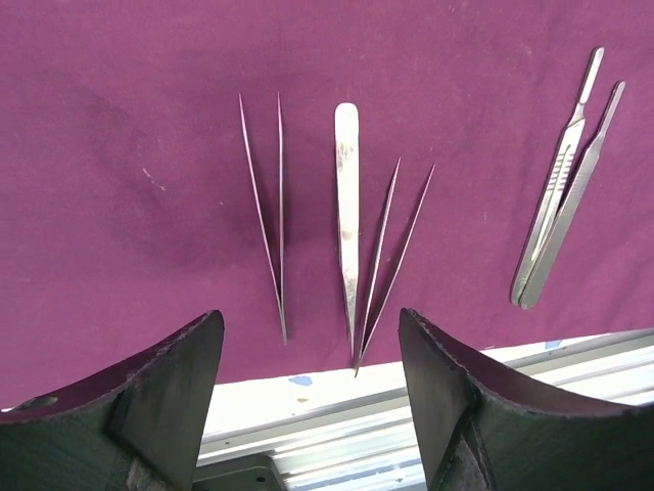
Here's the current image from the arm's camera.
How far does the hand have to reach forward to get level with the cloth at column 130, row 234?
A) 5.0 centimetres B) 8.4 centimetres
A)

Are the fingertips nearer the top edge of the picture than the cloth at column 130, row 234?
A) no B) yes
A)

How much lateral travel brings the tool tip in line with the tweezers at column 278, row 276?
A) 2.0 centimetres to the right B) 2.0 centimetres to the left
B)

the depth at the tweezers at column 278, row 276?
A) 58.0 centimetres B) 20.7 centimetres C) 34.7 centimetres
B)

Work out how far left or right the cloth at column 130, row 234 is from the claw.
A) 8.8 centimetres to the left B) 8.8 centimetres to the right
A)

